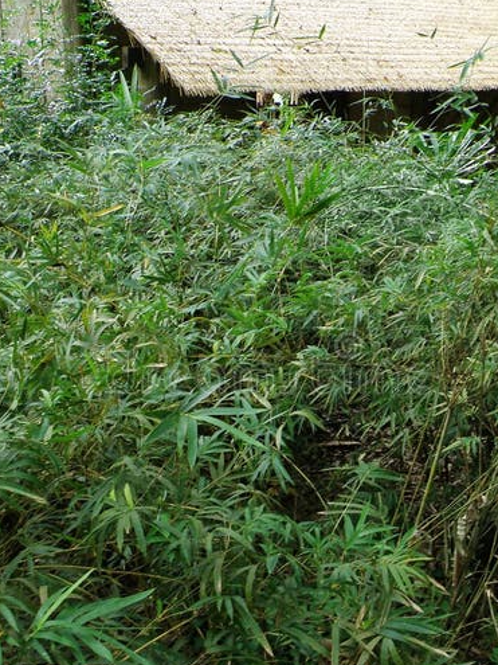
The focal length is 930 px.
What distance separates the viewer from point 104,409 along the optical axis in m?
1.54

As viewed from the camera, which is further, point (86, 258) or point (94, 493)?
point (86, 258)

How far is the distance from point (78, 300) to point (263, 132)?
5.04 ft

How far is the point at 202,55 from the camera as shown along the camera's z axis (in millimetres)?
5519

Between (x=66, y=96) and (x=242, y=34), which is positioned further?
(x=242, y=34)

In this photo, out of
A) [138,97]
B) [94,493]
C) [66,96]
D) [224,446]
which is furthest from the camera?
[66,96]

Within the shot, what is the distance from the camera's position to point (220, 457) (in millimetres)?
1631

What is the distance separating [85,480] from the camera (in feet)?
4.96

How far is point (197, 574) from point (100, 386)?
0.35 m

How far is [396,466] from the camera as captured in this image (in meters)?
2.45

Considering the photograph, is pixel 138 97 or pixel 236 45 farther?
pixel 236 45

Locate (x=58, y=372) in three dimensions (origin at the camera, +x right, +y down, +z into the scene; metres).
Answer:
(-0.32, 0.07, 1.56)

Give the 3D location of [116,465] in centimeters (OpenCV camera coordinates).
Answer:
(-20, 21, 144)

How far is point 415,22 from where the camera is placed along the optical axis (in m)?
7.24

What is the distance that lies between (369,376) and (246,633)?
3.23 ft

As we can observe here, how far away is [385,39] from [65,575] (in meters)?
6.01

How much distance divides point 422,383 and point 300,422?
309 millimetres

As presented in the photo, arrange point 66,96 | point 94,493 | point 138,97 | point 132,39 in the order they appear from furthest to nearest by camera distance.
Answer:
point 132,39
point 66,96
point 138,97
point 94,493

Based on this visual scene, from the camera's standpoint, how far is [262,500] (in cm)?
183

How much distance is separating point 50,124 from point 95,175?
147 cm

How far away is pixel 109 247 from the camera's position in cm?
228

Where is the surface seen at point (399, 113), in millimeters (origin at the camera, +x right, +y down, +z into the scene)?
(1106, -1606, 6881)

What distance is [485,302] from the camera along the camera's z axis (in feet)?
7.19
